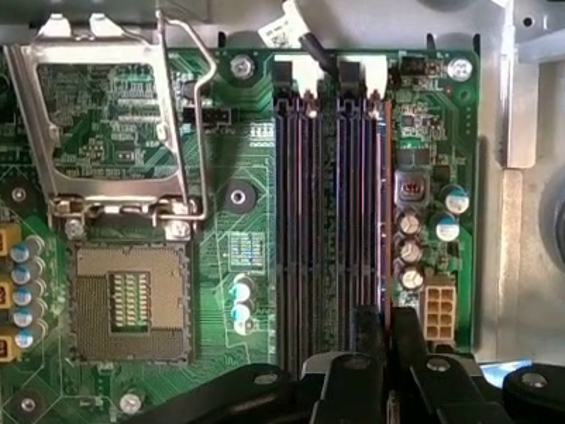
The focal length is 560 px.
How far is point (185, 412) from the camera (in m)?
0.090
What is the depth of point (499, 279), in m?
0.203
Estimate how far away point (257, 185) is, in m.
0.187
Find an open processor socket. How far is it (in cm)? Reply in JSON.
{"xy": [128, 300], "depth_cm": 19.0}
